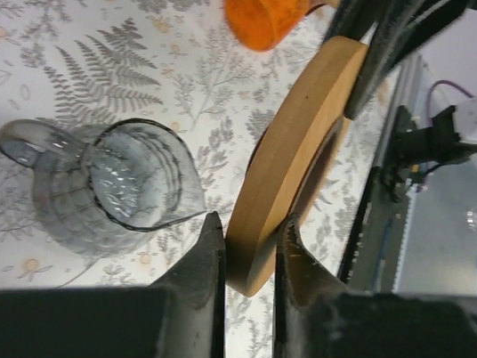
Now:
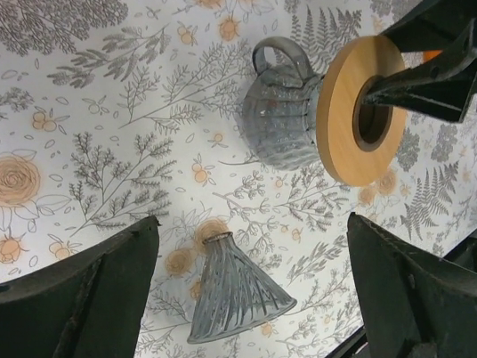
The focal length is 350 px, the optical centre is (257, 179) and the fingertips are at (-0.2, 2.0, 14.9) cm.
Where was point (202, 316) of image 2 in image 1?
out of view
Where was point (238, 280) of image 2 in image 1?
out of view
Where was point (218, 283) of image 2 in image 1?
out of view
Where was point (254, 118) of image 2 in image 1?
[60, 221]
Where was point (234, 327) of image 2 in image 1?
out of view
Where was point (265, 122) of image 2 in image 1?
[71, 221]
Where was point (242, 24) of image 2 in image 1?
out of view
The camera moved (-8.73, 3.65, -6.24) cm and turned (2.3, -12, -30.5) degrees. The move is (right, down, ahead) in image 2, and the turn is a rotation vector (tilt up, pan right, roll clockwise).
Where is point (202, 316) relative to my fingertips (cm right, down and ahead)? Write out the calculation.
Match in image 1: out of view, so can't triangulate
Depth by eye ≈ 30.5 cm
Right of the camera = (x - centre x) · depth / focal length = (202 - 257) · 30.5 / 350 = -4.8 cm
Down from the camera = (y - centre y) · depth / focal length = (316 - 179) · 30.5 / 350 = 11.9 cm
From the fingertips = (right, down, depth) - fingertips = (-4.8, 11.9, 30.5) - (-0.2, 2.0, 14.9) = (-4.6, 9.9, 15.6) cm
If I closed now, would that point be between the fingertips? no
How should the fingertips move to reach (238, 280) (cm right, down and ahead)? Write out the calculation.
Match in image 1: out of view, so can't triangulate
Depth by eye ≈ 31.3 cm
Right of the camera = (x - centre x) · depth / focal length = (238 - 257) · 31.3 / 350 = -1.7 cm
Down from the camera = (y - centre y) · depth / focal length = (280 - 179) · 31.3 / 350 = 9.0 cm
From the fingertips = (right, down, depth) - fingertips = (-1.7, 9.0, 31.3) - (-0.2, 2.0, 14.9) = (-1.5, 7.0, 16.4) cm
If I closed now, would that point be between the fingertips? no
